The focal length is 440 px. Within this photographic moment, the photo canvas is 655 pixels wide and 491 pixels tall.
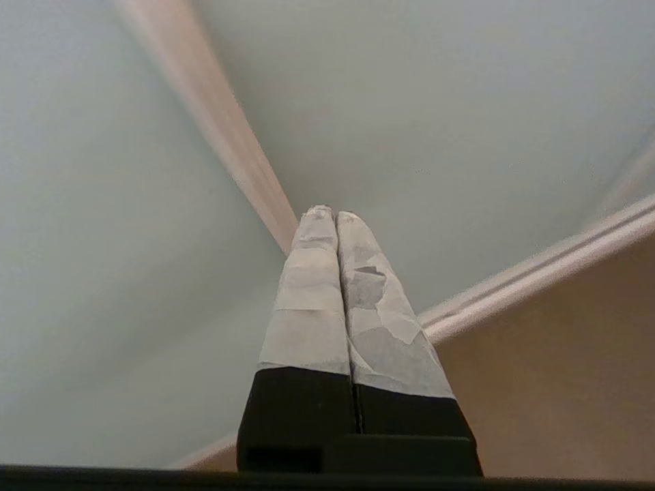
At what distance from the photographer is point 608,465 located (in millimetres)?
858

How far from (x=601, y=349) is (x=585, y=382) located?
0.082 meters

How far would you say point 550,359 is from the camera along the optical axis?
37.75 inches

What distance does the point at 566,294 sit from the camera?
1018 millimetres

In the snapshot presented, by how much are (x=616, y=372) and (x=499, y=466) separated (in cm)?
30.9

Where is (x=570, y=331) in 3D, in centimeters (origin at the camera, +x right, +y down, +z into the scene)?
(52.1, 18.6, 98.2)

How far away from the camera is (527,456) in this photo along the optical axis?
0.880 m

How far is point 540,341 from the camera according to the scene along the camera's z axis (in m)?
0.979

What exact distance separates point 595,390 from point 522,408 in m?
0.148

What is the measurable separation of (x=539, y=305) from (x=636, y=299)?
19.7cm

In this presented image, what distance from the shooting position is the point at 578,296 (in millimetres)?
1014

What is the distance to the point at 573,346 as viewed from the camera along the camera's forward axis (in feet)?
3.170

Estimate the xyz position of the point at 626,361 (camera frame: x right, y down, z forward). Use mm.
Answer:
(608, 237, 940)

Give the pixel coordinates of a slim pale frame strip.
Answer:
(207, 101)

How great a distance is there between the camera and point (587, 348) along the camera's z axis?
961 mm
